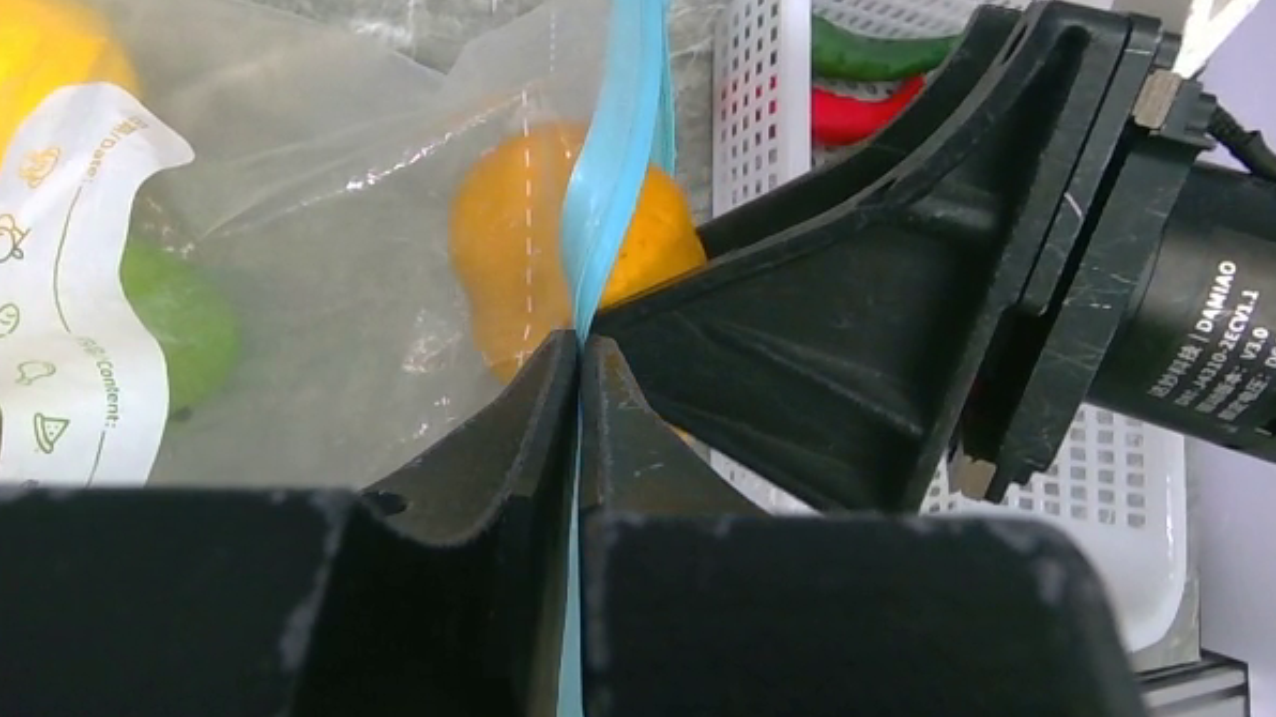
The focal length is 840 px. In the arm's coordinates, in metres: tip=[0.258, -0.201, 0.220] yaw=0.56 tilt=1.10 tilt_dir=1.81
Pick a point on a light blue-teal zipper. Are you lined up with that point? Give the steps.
Light blue-teal zipper: pixel (630, 140)
Where the gripper would land, going straight down: (318, 353)
Offset right in the picture ≈ 0.010 m
Offset up in the picture ≈ 0.041 m
Picture right, in the arm's axes = (cos(yaw), sin(yaw)) = (cos(0.56), sin(0.56)) = (0.847, 0.531)
Picture up, in the arm's axes = (-sin(yaw), cos(yaw)) = (-0.531, 0.847)
Move = offset right × picture right + offset up × picture up = 0.010 × (0.847, 0.531) + 0.041 × (-0.531, 0.847) = (-0.013, 0.040) m
Target = tip + move = (0.258, -0.201) + (-0.013, 0.040) = (0.245, -0.161) m
Length of the move = √((-0.013)² + 0.040²) = 0.042 m
Lined up (within 0.02 m)? 0.042 ≥ 0.02, so no
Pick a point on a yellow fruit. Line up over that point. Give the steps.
Yellow fruit: pixel (11, 43)
Where the gripper would land, going straight down: (318, 353)
Offset right in the picture ≈ -0.104 m
Offset up in the picture ≈ 0.091 m
Picture right, in the arm's axes = (cos(yaw), sin(yaw)) = (cos(0.56), sin(0.56)) = (0.847, 0.531)
Picture up, in the arm's axes = (-sin(yaw), cos(yaw)) = (-0.531, 0.847)
Move = offset right × picture right + offset up × picture up = -0.104 × (0.847, 0.531) + 0.091 × (-0.531, 0.847) = (-0.136, 0.022) m
Target = tip + move = (0.258, -0.201) + (-0.136, 0.022) = (0.122, -0.179) m
Length of the move = √((-0.136)² + 0.022²) = 0.138 m
Lined up already (within 0.02 m)? 0.138 ≥ 0.02, so no
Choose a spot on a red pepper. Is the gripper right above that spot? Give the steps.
Red pepper: pixel (840, 120)
Where the gripper would land, going straight down: (318, 353)
Offset right in the picture ≈ 0.239 m
Offset up in the picture ≈ 0.121 m
Picture right, in the arm's axes = (cos(yaw), sin(yaw)) = (cos(0.56), sin(0.56)) = (0.847, 0.531)
Picture up, in the arm's axes = (-sin(yaw), cos(yaw)) = (-0.531, 0.847)
Move = offset right × picture right + offset up × picture up = 0.239 × (0.847, 0.531) + 0.121 × (-0.531, 0.847) = (0.138, 0.229) m
Target = tip + move = (0.258, -0.201) + (0.138, 0.229) = (0.396, 0.028) m
Length of the move = √(0.138² + 0.229²) = 0.267 m
Lined up (within 0.02 m)? 0.267 ≥ 0.02, so no
